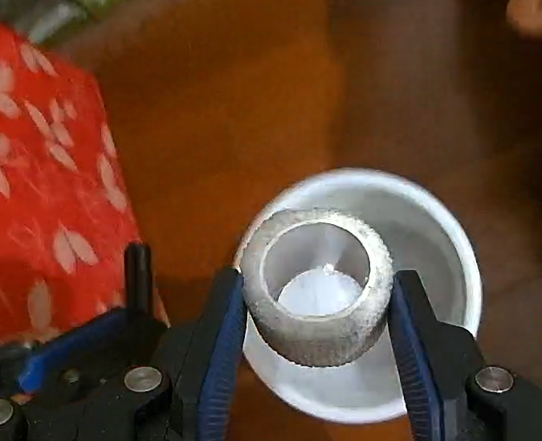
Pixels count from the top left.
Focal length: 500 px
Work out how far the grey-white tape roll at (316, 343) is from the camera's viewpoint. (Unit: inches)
Depth: 4.5 inches.

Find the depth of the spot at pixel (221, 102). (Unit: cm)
I'd estimate 62.3 centimeters.

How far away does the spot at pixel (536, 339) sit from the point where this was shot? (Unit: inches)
Roughly 18.2 inches.

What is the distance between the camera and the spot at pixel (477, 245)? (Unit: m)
It's about 0.497 meters away.

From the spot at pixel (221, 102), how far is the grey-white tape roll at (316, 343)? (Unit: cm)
They're about 54.5 centimeters apart.

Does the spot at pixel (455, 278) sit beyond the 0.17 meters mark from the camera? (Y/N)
Y

